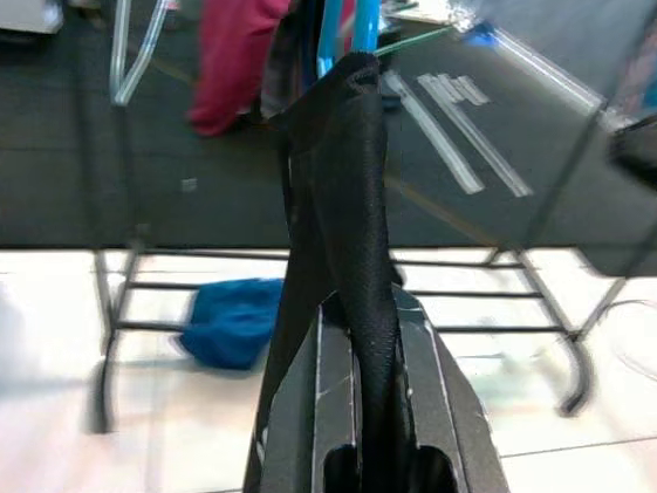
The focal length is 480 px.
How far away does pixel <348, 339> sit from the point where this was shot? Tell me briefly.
In camera coordinates, pixel <348, 339> has a depth of 8.0 cm.
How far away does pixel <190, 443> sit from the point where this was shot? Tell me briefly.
In camera coordinates, pixel <190, 443> has a depth of 89.7 cm.
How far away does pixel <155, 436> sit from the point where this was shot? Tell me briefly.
In camera coordinates, pixel <155, 436> has a depth of 89.5 cm.
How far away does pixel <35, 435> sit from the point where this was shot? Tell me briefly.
In camera coordinates, pixel <35, 435> has a depth of 85.4 cm.
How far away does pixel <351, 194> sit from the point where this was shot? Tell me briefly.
In camera coordinates, pixel <351, 194> has a depth of 9.8 cm.
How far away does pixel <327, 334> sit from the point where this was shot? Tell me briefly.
In camera coordinates, pixel <327, 334> has a depth of 8.0 cm.
